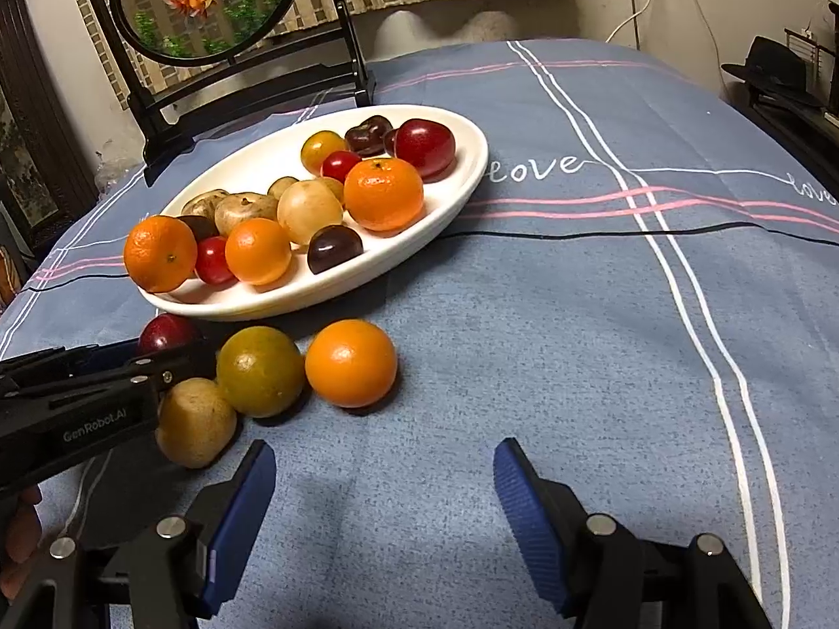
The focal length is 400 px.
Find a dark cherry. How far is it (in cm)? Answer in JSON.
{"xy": [332, 245], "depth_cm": 19.2}
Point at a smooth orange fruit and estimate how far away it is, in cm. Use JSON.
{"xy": [350, 360], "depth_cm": 14.6}
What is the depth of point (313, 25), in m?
0.751
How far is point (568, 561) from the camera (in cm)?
6.5
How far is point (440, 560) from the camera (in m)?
0.117
